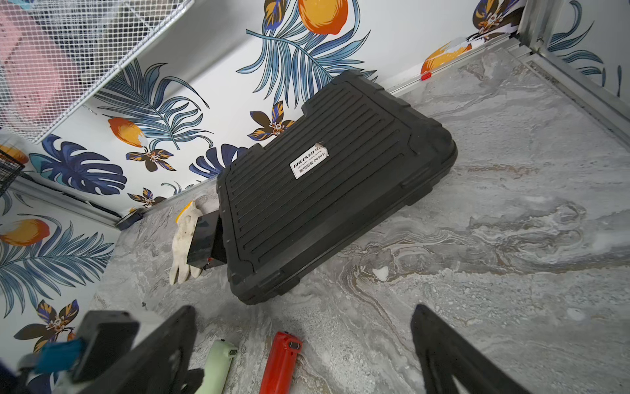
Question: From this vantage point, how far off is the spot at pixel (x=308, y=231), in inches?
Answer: 11.9 in or so.

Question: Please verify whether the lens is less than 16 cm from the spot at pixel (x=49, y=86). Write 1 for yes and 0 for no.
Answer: 0

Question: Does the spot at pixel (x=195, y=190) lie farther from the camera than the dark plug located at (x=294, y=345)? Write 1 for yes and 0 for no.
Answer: 1

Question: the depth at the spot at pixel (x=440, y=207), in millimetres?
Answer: Roughly 308 mm from the viewpoint.

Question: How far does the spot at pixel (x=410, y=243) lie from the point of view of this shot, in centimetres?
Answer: Somewhere near 30.4 cm.

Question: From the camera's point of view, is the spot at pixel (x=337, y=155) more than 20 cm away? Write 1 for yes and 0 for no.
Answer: 1

